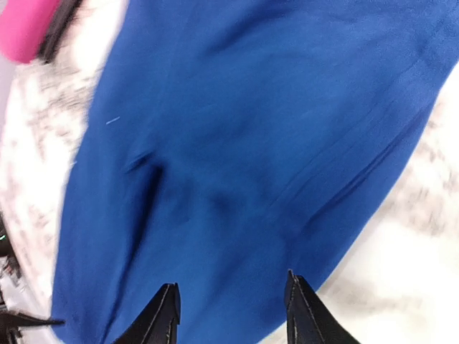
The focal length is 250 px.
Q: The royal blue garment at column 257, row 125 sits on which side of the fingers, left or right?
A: Right
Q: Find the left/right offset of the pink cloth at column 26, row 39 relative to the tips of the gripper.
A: Left by 250 mm
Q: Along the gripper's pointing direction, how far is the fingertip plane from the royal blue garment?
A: ~69 mm
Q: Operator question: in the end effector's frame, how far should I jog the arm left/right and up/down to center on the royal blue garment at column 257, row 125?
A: Right by 18 mm, then up by 52 mm
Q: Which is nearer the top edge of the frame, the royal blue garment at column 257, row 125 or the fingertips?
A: The royal blue garment at column 257, row 125
